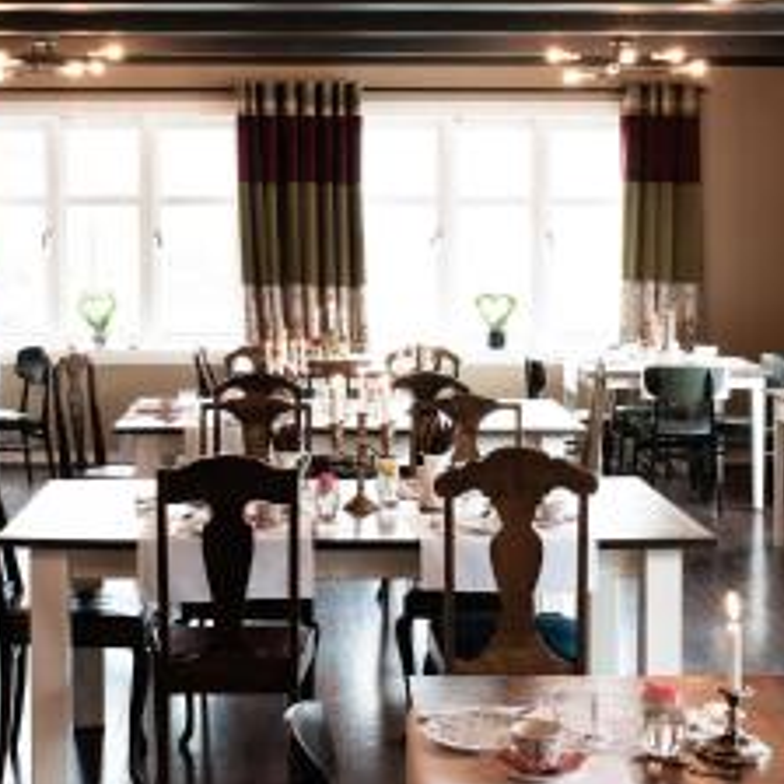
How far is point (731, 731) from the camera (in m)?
2.828
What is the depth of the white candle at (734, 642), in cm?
287.3
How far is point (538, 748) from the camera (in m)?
2.755
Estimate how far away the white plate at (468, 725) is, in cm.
296.3
